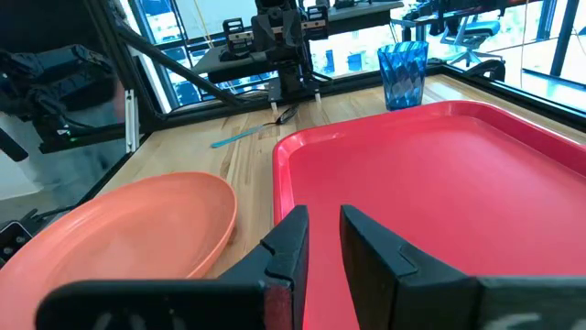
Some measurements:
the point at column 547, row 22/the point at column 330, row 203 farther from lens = The point at column 547, row 22
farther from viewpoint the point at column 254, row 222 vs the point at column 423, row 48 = The point at column 423, row 48
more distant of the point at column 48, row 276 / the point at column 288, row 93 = The point at column 288, row 93
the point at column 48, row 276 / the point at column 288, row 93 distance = 55.3 cm
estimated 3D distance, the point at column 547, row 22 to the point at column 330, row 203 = 402.8 cm
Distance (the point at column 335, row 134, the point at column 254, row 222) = 22.8 cm
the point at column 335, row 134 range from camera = 51.0 cm
